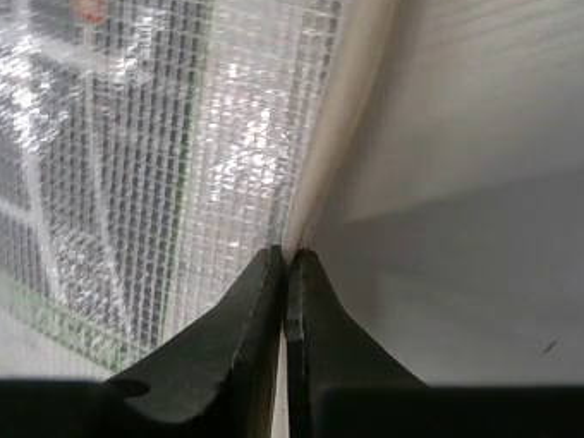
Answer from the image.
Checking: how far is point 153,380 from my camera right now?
roughly 8.0 centimeters
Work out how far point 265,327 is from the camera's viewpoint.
roughly 10.1 centimeters
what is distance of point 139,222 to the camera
roughly 17.0 centimeters
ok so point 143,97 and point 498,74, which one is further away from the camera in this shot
point 143,97
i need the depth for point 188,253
roughly 16.6 centimeters
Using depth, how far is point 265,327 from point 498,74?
roughly 6.4 centimeters
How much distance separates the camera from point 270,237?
roughly 15.4 centimeters
